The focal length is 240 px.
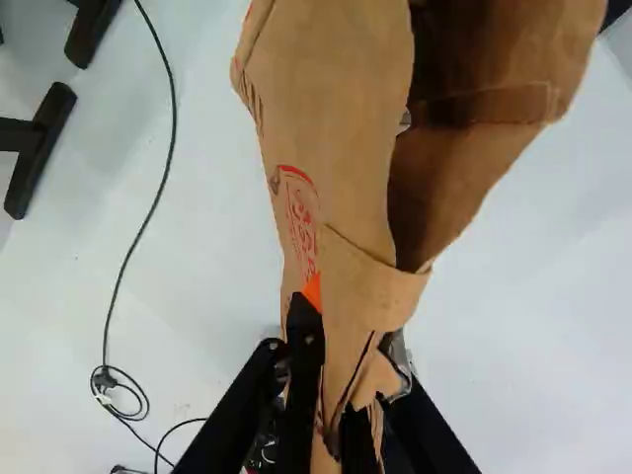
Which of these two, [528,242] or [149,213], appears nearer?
[528,242]

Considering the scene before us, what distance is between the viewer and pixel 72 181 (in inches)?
33.91

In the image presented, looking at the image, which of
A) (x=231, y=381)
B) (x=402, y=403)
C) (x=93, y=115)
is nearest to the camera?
(x=402, y=403)

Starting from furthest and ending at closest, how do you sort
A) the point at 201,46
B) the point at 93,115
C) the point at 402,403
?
1. the point at 93,115
2. the point at 201,46
3. the point at 402,403

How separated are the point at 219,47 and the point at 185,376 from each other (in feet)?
4.187

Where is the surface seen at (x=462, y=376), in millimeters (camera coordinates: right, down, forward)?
(546, 517, 924)

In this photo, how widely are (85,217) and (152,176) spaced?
357mm

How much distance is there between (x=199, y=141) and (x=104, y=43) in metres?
0.430

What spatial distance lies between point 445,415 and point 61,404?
76.37 inches

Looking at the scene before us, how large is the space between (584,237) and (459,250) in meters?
0.392

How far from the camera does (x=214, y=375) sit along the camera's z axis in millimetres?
1034

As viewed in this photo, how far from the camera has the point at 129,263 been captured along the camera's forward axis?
0.930 m

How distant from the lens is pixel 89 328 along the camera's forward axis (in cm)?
103.7

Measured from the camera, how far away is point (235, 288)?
35.95 inches

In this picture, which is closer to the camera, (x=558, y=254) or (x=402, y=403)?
(x=402, y=403)

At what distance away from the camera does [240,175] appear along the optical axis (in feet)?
2.610

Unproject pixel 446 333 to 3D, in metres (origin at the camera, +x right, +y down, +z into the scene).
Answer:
(0.457, 0.326, 0.880)

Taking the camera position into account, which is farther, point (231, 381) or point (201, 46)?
point (231, 381)

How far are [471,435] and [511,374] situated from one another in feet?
1.146

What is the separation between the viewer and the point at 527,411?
939 mm

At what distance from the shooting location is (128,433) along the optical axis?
119.4 cm

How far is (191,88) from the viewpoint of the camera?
0.736 meters

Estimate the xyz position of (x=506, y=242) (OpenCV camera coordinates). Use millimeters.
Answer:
(596, -12, 768)
